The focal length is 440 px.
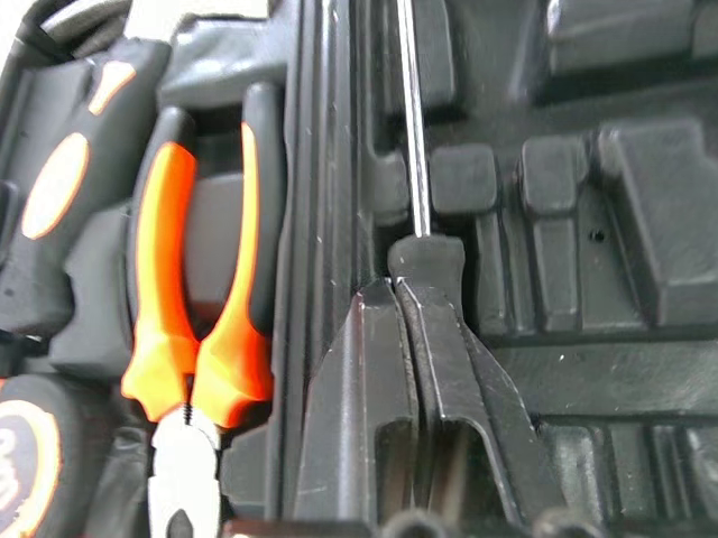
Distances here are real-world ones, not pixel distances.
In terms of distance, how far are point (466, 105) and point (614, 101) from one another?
41 millimetres

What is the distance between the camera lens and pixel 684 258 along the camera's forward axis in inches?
3.77

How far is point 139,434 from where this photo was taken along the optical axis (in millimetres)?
125

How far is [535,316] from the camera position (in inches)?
4.14

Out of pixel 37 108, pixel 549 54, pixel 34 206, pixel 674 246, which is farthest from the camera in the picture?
pixel 37 108

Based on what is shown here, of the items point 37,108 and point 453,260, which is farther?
point 37,108

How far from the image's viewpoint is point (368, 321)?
0.07 meters

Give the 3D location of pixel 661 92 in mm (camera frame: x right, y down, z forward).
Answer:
(83, -49, 120)

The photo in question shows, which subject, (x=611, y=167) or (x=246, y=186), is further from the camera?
(x=246, y=186)

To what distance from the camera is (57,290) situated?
0.468 ft

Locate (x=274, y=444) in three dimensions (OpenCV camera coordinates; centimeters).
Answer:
(-2.0, 4.2, 10.5)

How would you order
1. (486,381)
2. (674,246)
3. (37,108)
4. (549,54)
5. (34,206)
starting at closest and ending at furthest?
(486,381)
(674,246)
(549,54)
(34,206)
(37,108)

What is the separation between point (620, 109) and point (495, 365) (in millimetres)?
96

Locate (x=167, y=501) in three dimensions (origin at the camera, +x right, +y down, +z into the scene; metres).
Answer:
(-0.049, 0.060, 0.113)

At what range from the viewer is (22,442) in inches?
4.99

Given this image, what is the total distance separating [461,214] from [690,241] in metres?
0.05

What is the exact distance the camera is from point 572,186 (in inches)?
4.20

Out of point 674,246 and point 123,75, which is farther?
point 123,75

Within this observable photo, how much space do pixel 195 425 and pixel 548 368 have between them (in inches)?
3.62

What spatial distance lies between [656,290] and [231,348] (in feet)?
0.33

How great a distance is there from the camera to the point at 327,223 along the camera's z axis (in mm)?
118

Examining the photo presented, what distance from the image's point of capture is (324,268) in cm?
11.4

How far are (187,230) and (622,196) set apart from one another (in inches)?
4.82
